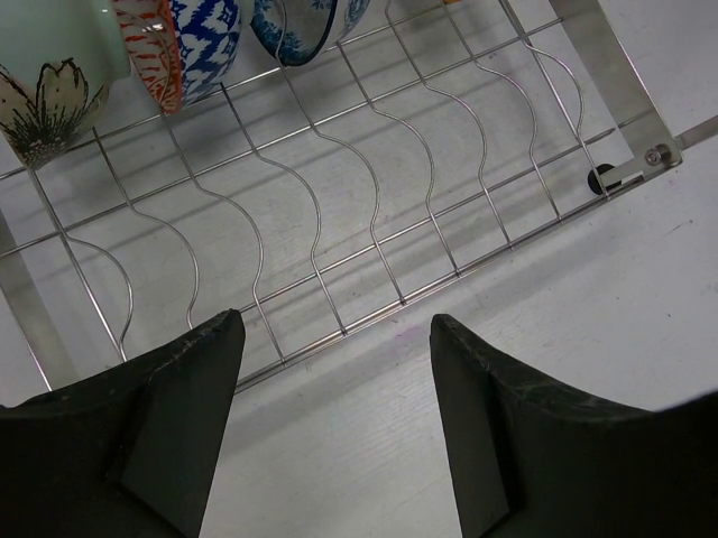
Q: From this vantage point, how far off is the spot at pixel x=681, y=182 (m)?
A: roughly 0.342 m
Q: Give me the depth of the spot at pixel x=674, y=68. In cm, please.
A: roughly 35.2 cm
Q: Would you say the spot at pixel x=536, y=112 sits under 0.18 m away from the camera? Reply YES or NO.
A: NO
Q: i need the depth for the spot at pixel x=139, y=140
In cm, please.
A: roughly 29.3 cm
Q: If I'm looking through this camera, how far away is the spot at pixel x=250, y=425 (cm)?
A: roughly 28.2 cm
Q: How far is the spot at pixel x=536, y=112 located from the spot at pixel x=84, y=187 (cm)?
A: roughly 32.6 cm
